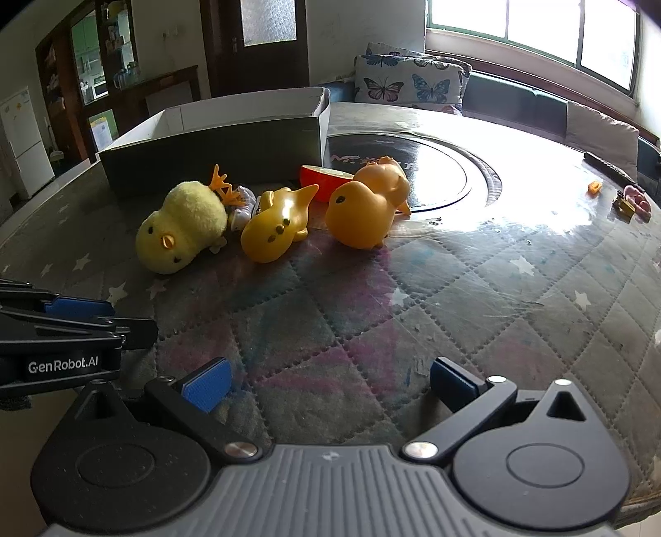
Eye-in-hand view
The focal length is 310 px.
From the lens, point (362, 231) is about 20.4 cm away.
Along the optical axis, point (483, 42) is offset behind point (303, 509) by 155.6 cm.
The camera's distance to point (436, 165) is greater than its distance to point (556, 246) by 12.3 cm.
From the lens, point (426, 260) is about 21.8 cm away.
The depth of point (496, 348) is 16.2 cm.
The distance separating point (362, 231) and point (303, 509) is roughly 18.1 cm.
